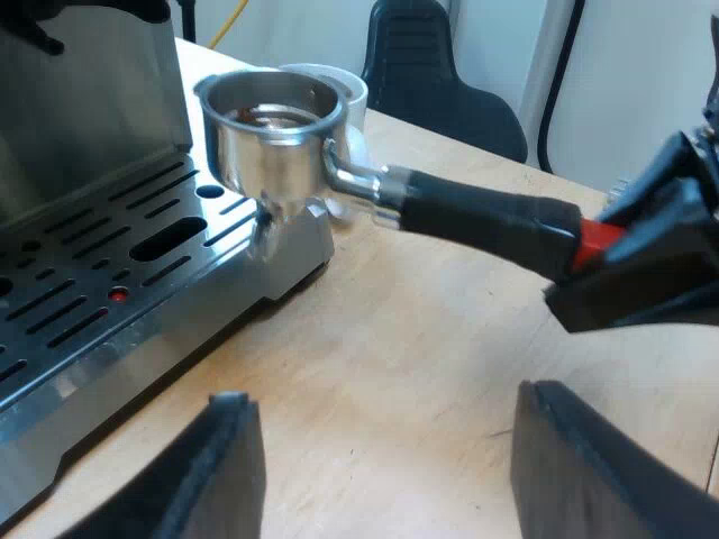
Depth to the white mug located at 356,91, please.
Around 545 millimeters
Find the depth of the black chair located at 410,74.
Around 1145 millimeters
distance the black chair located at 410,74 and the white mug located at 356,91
Around 637 millimeters
